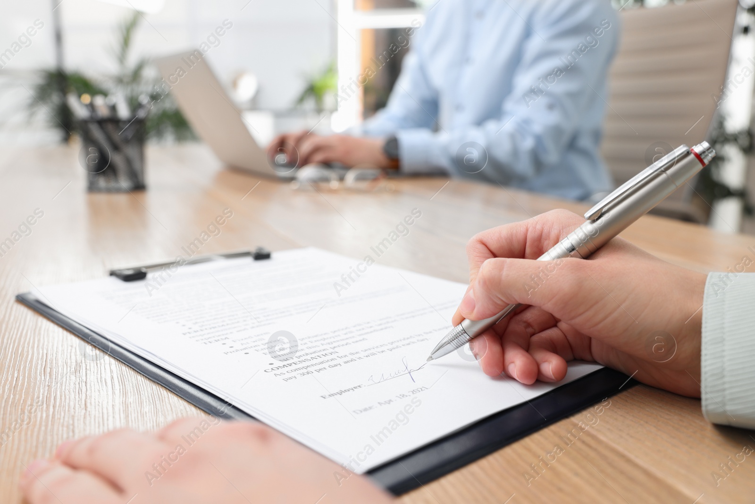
How long would the contract document be if I held it up to a ruler?
A. 27.5 centimeters
B. 60.1 centimeters
A.
I want the one farther from the camera, the laptop or the contract document.
A. the laptop
B. the contract document
A.
